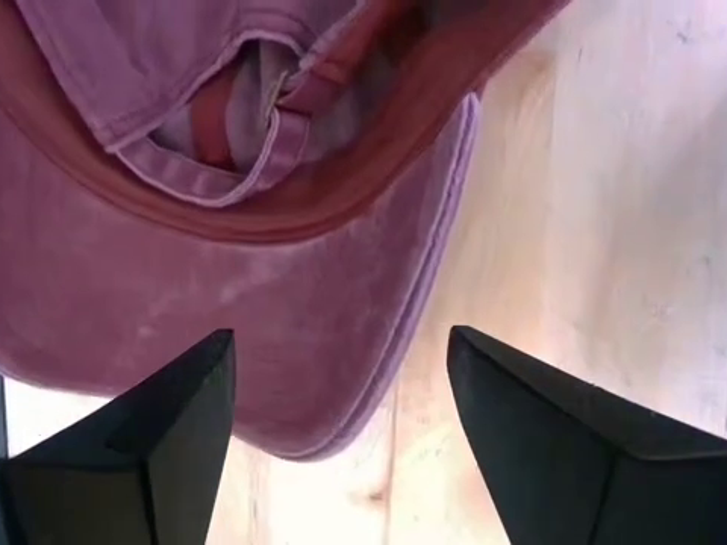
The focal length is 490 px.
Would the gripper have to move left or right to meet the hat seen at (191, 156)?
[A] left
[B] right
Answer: A
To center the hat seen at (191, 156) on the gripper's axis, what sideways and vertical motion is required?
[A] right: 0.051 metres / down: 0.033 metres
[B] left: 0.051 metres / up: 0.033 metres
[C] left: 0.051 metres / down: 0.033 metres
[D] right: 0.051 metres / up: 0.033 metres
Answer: B
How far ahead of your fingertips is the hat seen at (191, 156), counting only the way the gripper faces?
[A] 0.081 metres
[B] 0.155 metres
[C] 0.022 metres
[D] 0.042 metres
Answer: A
